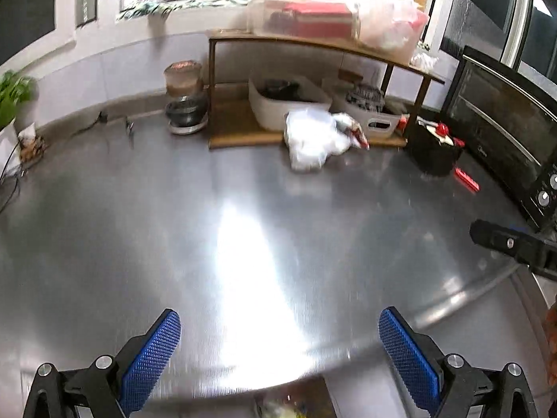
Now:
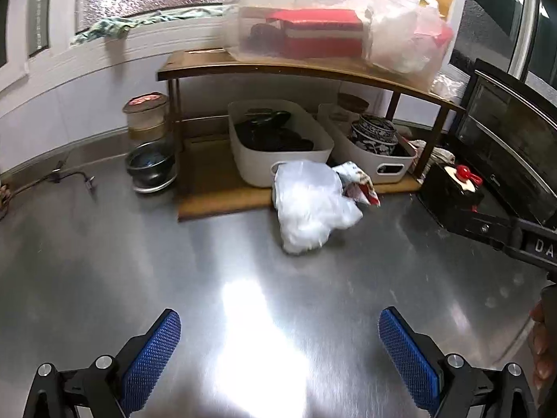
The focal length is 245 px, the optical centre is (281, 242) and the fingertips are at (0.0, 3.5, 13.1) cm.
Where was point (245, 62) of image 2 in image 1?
[267, 37]
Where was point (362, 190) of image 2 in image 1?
[354, 135]
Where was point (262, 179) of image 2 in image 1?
[276, 125]
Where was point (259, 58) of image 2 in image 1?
[277, 35]
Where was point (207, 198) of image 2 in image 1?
[233, 135]
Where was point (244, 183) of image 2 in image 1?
[262, 128]
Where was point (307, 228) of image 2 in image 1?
[310, 150]
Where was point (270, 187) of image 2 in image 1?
[282, 131]
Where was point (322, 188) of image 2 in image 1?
[321, 125]
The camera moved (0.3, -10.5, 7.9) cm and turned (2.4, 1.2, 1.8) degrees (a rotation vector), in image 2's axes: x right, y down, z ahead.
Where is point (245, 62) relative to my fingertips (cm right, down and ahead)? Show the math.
Same point in image 1: (267, 37)
Lens distortion: too large to triangulate
Estimated depth ≈ 18.3 cm
Right of the camera ≈ -3.4 cm
Down from the camera ≈ -16.9 cm
Offset = (right, down, depth) - fingertips = (-3.4, -16.9, 18.3) - (0.0, 3.5, 13.1) = (-3.4, -20.4, 5.2) cm
Would the fingertips close on that exact spot? no
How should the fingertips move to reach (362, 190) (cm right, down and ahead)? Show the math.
Same point in image 1: (354, 135)
Lens distortion: too large to triangulate
Estimated depth ≈ 33.0 cm
Right of the camera ≈ 11.6 cm
Down from the camera ≈ -7.3 cm
Offset = (right, down, depth) - fingertips = (11.6, -7.3, 33.0) - (0.0, 3.5, 13.1) = (11.6, -10.8, 19.9) cm
Would the fingertips close on that exact spot? no
